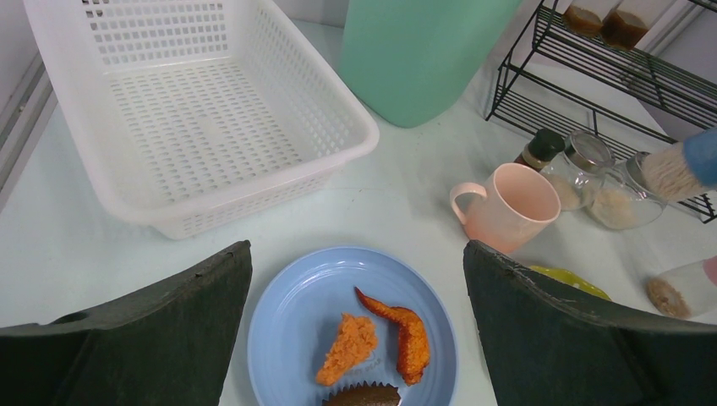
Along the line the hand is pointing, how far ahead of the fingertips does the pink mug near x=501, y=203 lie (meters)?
~0.179 meters
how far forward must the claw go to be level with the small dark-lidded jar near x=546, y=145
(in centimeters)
~27.8 centimeters
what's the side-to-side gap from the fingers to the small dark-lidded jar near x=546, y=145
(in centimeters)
right by 24.3 centimeters
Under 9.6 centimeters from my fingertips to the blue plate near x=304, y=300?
no
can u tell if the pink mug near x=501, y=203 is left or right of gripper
right
